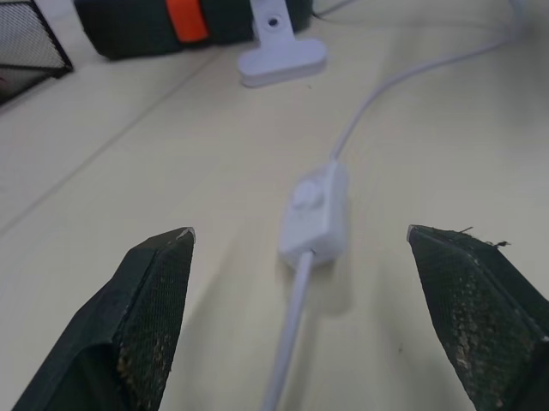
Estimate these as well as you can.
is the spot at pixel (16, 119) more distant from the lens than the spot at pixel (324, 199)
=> yes
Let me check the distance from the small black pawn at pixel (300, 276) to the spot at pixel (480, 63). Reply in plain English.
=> No small black pawn in view, so I can't say.
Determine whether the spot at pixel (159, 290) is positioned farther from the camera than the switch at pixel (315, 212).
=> no
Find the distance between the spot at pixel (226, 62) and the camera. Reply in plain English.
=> It's about 31.4 cm away.
